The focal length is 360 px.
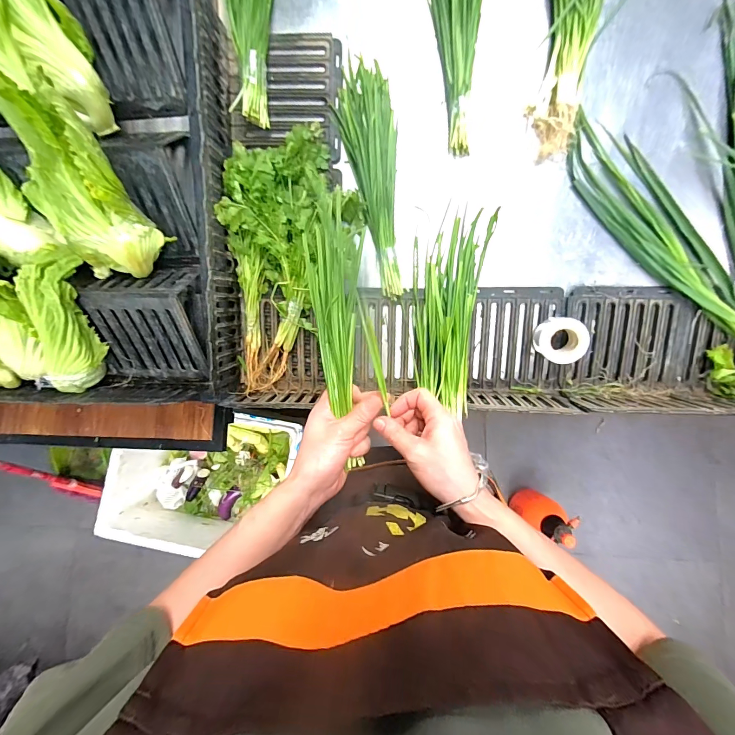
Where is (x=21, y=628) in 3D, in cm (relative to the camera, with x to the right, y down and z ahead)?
(-150.6, 113.6, 154.9)

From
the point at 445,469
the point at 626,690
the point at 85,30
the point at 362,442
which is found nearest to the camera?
the point at 626,690

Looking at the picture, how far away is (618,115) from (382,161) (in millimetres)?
357

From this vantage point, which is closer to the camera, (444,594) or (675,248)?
(444,594)

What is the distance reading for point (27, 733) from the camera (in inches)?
8.02

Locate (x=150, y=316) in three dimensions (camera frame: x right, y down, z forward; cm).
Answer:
(-34.1, -8.1, 56.0)

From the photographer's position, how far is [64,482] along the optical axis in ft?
4.395

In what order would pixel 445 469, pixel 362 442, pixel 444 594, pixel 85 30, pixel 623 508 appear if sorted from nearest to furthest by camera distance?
pixel 444 594, pixel 445 469, pixel 362 442, pixel 85 30, pixel 623 508

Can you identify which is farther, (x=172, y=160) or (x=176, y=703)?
(x=172, y=160)

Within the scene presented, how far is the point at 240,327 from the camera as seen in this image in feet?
2.024

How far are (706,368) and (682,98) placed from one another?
40.7cm

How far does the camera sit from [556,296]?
577 mm

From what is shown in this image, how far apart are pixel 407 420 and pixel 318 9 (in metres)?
0.626

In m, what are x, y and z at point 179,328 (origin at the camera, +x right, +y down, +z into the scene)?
(-0.300, -0.062, 0.567)

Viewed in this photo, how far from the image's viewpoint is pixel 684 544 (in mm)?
1285

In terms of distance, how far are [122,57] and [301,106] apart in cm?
26.8

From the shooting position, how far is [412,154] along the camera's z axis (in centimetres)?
56.1

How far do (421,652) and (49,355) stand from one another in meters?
0.645

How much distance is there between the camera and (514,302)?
0.579m

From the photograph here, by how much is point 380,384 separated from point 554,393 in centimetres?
36.5

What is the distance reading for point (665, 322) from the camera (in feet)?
1.866

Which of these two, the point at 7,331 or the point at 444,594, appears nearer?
the point at 444,594

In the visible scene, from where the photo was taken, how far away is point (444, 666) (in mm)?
176
